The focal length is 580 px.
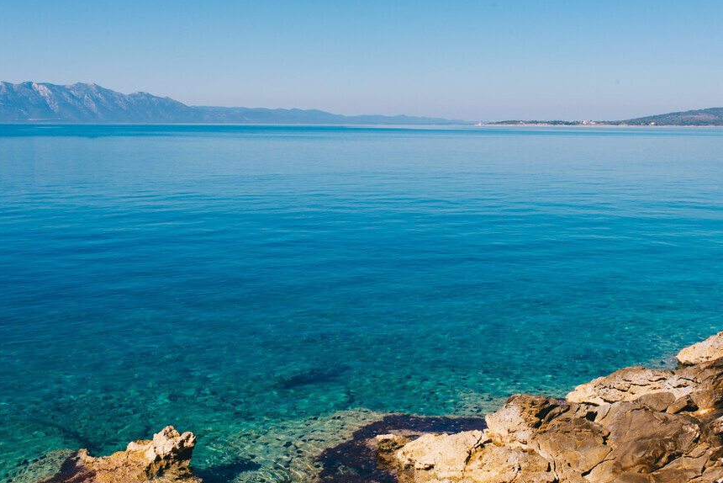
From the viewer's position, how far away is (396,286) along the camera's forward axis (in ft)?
83.7

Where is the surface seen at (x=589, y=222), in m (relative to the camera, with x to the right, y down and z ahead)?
(15.65, -1.30, 39.13)

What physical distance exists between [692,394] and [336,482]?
7514 mm

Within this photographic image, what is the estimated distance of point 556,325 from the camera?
20955 mm

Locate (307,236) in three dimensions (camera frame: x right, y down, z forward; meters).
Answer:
(-3.23, -0.34, 35.03)

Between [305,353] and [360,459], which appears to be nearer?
[360,459]

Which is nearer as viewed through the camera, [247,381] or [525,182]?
[247,381]

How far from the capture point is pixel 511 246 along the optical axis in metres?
32.7

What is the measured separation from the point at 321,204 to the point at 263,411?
31726mm

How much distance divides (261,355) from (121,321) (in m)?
6.05

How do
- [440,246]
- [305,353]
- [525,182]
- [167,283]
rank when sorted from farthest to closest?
[525,182] > [440,246] > [167,283] > [305,353]

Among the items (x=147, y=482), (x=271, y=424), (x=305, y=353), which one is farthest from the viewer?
(x=305, y=353)

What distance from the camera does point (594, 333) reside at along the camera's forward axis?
2024cm

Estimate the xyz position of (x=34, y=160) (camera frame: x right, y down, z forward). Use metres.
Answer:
(-43.96, -10.97, 80.21)

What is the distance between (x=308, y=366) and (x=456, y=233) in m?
19.9

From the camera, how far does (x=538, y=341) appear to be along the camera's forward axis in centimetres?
1962

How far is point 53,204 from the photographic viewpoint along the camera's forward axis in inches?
1768

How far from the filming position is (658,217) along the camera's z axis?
4147 cm

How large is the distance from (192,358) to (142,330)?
3252mm

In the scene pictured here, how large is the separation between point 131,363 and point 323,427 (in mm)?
7076

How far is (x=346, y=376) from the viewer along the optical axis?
17027 mm

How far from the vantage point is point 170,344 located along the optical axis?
19282 millimetres

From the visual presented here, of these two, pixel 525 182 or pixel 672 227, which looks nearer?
pixel 672 227
